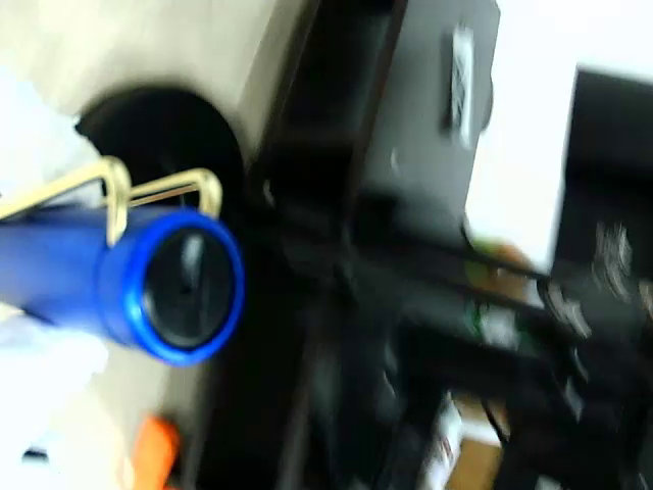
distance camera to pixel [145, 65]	278 mm.
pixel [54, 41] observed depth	233 mm.
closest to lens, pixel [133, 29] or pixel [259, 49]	Pixel [133, 29].
